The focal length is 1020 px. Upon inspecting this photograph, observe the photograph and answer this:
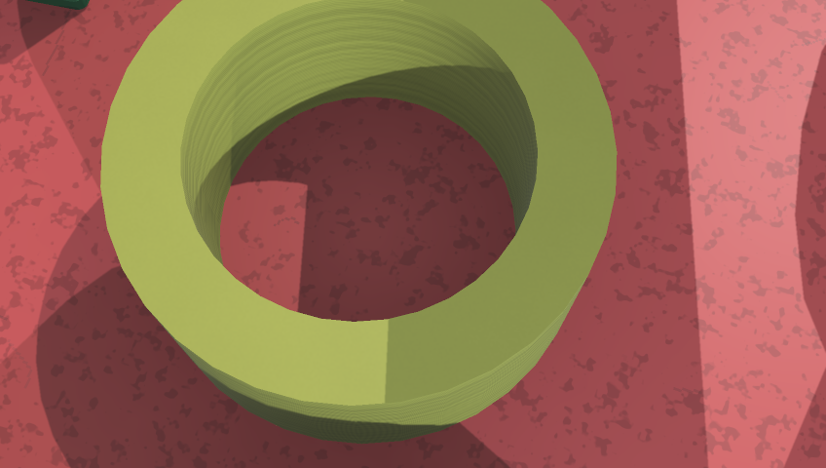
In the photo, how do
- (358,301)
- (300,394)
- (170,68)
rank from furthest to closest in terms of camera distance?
(358,301) → (170,68) → (300,394)

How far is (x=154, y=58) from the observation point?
224mm

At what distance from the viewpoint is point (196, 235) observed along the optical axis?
0.209 meters

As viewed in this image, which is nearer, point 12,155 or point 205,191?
point 205,191

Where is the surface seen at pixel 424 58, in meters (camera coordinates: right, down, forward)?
(0.003, -0.043, 0.250)

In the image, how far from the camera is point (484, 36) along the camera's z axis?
0.226m

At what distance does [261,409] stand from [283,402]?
0.025 meters

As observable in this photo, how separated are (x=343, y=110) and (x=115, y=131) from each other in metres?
0.072

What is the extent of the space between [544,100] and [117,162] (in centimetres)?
9.2

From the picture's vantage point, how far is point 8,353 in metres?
0.250

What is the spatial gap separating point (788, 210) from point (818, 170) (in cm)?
1.5

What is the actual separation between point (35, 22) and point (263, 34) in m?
0.089

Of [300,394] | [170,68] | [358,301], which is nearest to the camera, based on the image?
[300,394]

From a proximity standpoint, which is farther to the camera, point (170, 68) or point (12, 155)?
point (12, 155)

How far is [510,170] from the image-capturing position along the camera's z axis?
25.5 cm

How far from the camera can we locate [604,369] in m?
0.249

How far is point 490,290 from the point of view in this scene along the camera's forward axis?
0.205 metres

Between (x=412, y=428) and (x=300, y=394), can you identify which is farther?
(x=412, y=428)

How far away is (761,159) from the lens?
0.269 metres

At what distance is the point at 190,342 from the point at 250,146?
0.079 metres

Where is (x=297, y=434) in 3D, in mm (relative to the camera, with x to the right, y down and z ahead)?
(-28, 48, 243)

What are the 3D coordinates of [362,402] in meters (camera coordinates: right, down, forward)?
(-0.010, 0.033, 0.197)

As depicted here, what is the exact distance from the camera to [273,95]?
256 millimetres
